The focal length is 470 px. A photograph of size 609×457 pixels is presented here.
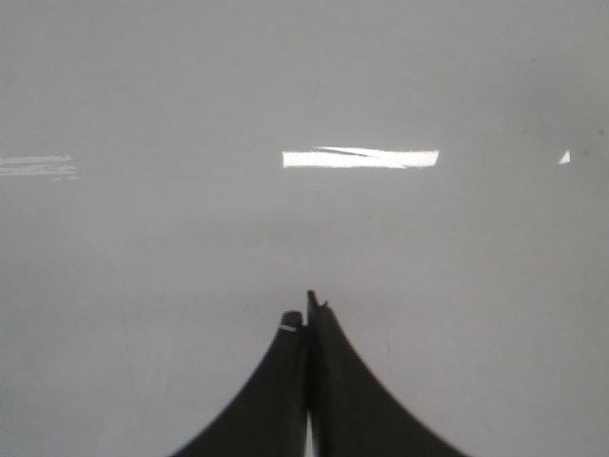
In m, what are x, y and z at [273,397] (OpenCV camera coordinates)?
(-0.004, 0.029, 0.076)

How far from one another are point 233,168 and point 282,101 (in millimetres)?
70

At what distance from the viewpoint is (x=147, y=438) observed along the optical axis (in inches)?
16.56

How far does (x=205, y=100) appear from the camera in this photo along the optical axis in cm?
39.8

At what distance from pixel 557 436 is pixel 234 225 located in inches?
13.21

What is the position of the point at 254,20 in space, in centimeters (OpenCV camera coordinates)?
(-3.9, -16.5, 39.4)

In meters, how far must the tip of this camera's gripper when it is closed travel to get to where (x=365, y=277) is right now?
0.290

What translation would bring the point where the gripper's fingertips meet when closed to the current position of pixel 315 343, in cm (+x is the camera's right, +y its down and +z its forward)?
(0.0, -0.7, -2.2)

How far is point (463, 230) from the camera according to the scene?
1.297 ft

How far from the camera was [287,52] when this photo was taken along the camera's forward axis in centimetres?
39.3

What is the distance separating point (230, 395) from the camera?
414mm

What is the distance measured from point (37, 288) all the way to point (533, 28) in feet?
1.543

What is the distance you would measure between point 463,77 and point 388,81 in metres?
0.061

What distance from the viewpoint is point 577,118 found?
15.19 inches

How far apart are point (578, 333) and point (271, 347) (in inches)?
15.66

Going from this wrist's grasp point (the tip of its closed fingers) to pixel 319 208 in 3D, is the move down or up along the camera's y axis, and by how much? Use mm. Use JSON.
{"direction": "up", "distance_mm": 40}

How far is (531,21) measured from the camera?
380 millimetres

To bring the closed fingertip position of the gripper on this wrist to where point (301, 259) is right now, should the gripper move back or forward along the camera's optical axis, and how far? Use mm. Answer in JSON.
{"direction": "forward", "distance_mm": 286}

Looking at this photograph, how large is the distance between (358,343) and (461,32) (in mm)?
272

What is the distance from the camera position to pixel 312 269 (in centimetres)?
40.2

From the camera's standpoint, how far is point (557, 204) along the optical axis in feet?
1.284

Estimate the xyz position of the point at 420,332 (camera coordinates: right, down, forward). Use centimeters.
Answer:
(10.2, 9.9, 40.4)
